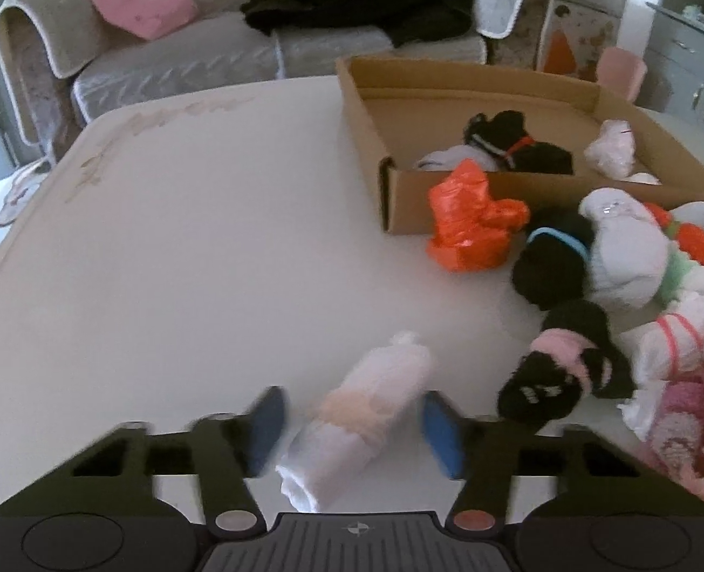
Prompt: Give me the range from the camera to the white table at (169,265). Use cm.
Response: 22.6 cm

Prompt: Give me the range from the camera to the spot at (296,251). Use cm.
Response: 23.3 cm

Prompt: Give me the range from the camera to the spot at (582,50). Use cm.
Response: 118.4 cm

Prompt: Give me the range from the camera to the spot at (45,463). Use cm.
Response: 13.8 cm

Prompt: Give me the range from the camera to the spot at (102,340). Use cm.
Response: 18.8 cm

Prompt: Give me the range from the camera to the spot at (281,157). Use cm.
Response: 30.8 cm

